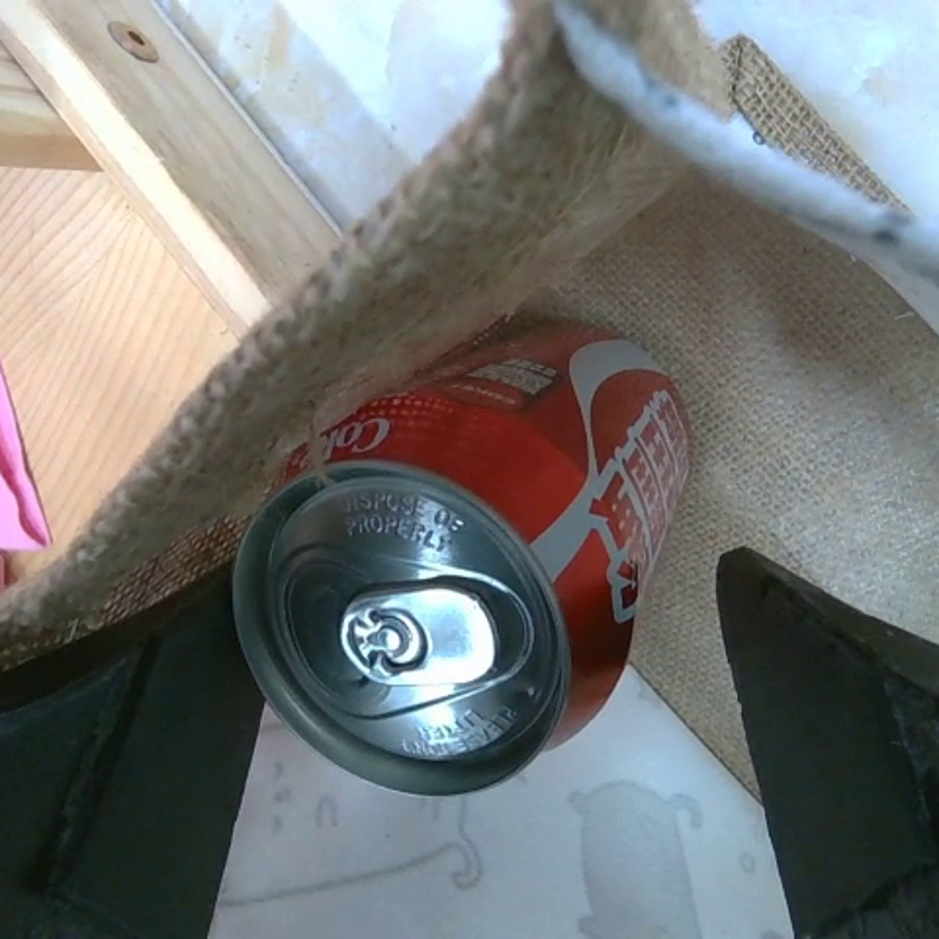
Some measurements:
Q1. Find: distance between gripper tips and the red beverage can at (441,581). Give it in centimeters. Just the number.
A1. 5.0

